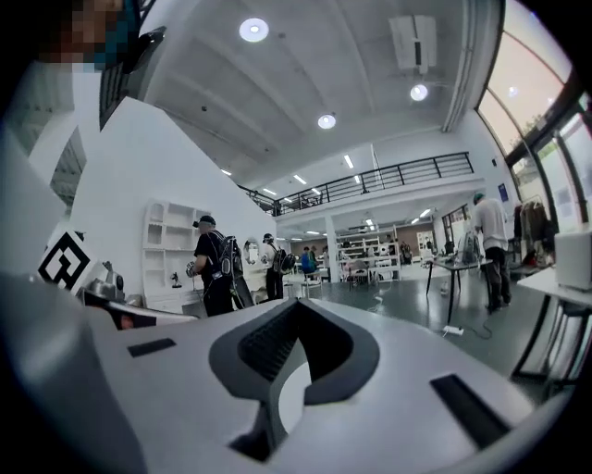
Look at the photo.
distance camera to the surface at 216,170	2.5 m
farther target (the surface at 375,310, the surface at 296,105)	the surface at 296,105
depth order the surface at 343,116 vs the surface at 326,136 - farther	the surface at 326,136
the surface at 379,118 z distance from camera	3.9 m
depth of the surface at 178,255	1.7 m
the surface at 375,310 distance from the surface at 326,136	6.2 m
